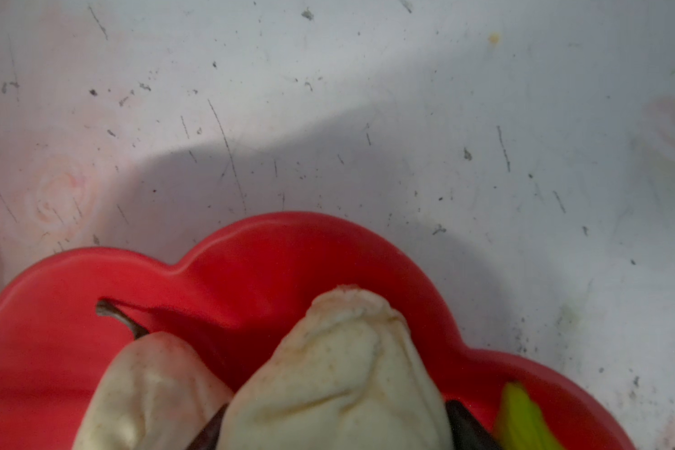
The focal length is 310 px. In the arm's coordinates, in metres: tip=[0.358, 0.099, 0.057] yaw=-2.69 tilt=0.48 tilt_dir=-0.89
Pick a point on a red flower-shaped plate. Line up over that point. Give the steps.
Red flower-shaped plate: at (81, 312)
Where the gripper would land: (332, 411)
Error right in the image ≈ -0.091 m
Error up in the image ≈ 0.026 m
Image right, in the arm's axes = (cos(yaw), sin(yaw)) = (cos(-2.69), sin(-2.69)) = (-0.900, -0.436)
Image up, in the arm's axes = (-sin(yaw), cos(yaw)) = (0.436, -0.900)
Move = error right * image right + error up * image up = -0.091 * (-0.900, -0.436) + 0.026 * (0.436, -0.900) = (0.093, 0.016) m
Target = tip + move = (0.358, 0.099) + (0.093, 0.016) = (0.451, 0.115) m
Length of the move = sqrt(0.093^2 + 0.016^2) = 0.094 m
Lined up before the move (within 0.02 m)? 0.094 >= 0.02, so no
